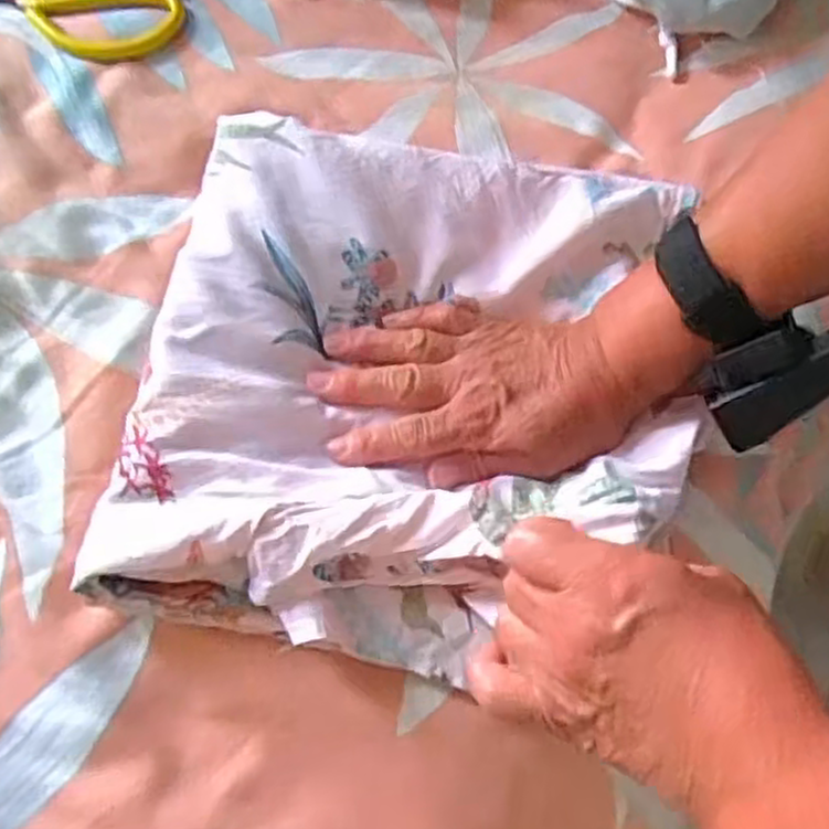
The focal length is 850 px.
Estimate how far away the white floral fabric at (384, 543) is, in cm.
42.9
